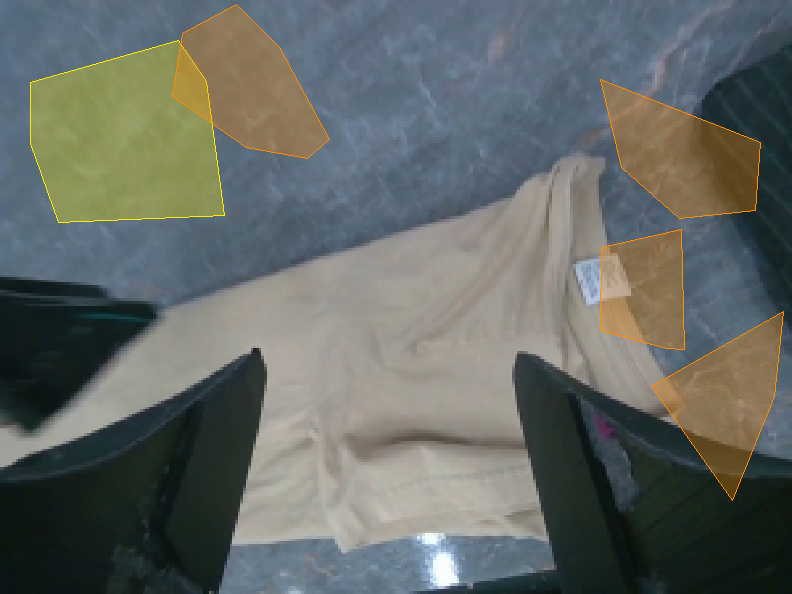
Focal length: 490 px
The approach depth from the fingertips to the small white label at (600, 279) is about 13.4 centimeters.
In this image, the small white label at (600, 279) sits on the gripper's right.
